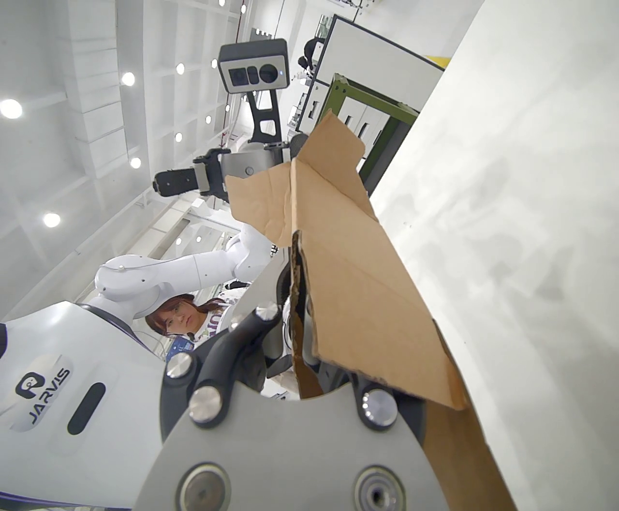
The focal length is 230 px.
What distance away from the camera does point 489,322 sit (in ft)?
0.660

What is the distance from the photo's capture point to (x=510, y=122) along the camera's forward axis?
0.763 ft

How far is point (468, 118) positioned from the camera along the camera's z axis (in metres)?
0.302

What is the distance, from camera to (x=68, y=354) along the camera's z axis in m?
0.303

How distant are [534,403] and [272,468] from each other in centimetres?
21.0

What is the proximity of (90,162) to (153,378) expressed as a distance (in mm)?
4938

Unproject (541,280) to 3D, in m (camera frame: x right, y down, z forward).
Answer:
(0.189, 0.031, 0.168)

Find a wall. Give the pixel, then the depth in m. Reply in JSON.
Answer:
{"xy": [477, 226], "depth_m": 0.244}

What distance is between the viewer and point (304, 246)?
8.4cm

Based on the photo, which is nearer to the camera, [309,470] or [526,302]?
[309,470]

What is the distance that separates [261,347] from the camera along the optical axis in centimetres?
7.9

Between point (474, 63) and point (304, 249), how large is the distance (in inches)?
17.06

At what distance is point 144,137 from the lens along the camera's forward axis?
4270 mm

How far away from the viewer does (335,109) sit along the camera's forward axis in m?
0.715

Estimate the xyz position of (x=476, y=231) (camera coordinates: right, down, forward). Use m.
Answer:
(0.190, -0.012, 0.245)

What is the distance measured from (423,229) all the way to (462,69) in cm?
26.1

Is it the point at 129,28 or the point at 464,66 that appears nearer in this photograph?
the point at 464,66

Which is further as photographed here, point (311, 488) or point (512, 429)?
point (512, 429)
